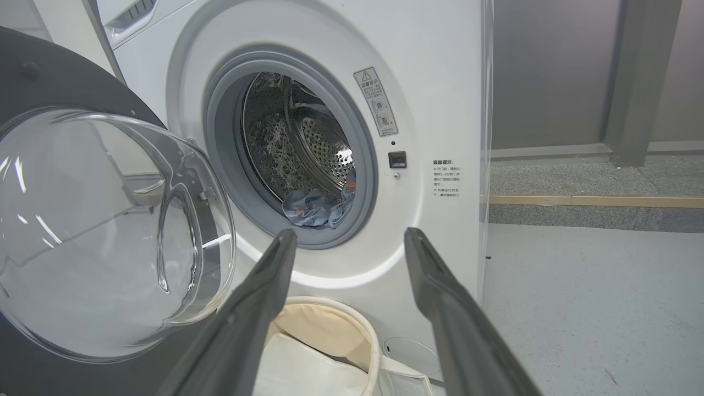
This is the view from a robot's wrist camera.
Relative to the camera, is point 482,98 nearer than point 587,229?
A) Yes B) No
A

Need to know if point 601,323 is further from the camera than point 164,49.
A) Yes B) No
A

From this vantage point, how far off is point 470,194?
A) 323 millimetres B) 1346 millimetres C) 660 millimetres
A

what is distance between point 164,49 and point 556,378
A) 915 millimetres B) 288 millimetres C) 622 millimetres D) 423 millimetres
A

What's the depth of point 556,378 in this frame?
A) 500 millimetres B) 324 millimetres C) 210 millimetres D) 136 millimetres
A

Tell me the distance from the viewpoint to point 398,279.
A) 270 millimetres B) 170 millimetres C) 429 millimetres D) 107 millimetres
C

